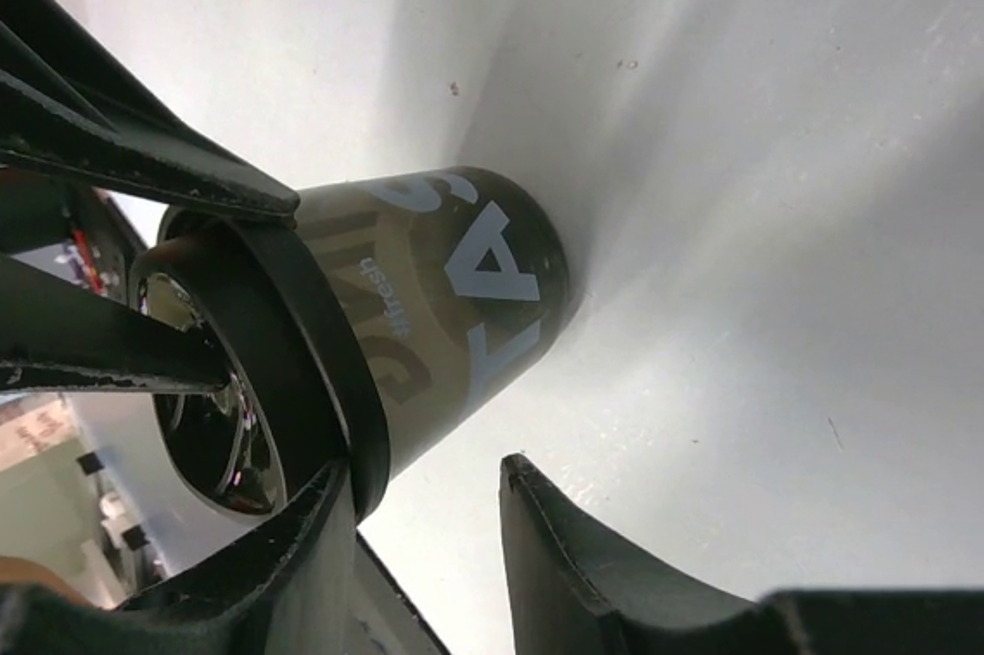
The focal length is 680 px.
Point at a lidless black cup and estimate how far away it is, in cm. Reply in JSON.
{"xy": [367, 327], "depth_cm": 13.7}
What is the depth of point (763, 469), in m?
0.173
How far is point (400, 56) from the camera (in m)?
0.209
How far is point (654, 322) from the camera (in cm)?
18.0
